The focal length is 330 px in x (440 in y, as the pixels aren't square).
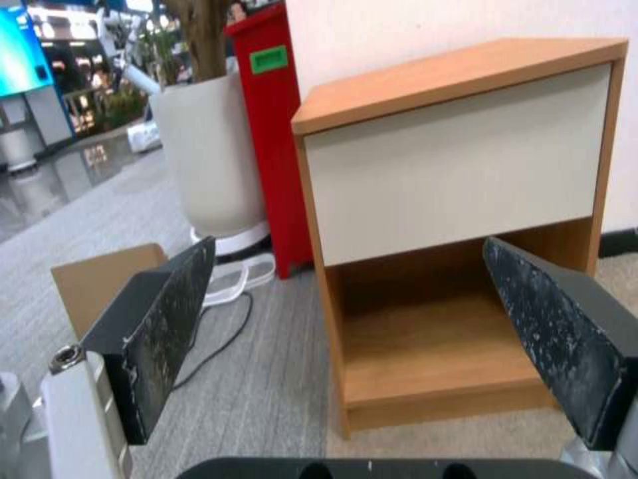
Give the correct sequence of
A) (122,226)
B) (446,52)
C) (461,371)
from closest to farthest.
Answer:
(461,371), (446,52), (122,226)

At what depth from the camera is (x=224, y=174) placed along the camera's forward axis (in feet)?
3.437

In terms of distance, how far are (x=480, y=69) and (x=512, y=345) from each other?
1.231 feet

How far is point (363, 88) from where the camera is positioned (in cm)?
50.5

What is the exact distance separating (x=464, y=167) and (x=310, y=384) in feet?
1.532

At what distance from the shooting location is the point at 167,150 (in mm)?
1070

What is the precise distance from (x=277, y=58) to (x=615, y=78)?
2.271 ft

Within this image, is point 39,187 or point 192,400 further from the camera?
point 39,187

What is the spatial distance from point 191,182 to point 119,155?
3580 millimetres

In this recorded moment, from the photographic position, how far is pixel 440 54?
0.687m

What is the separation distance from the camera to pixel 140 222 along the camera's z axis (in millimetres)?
1819

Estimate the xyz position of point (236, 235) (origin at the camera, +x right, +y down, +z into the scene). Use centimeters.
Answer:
(-28.6, -0.7, 112.2)

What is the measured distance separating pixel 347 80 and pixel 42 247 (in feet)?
6.741

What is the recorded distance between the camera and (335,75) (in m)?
0.718

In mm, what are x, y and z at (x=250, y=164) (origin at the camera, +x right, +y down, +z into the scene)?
(-229, -184, 1078)

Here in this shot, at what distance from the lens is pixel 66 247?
68.72 inches

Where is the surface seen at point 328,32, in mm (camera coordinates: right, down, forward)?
(20, -331, 694)

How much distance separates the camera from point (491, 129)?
39.7 centimetres

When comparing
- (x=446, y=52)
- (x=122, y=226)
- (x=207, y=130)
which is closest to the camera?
(x=446, y=52)

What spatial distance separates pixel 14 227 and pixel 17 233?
8.10 inches

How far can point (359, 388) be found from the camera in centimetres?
57.5

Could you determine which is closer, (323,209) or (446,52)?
(323,209)

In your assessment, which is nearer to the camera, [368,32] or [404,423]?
[404,423]
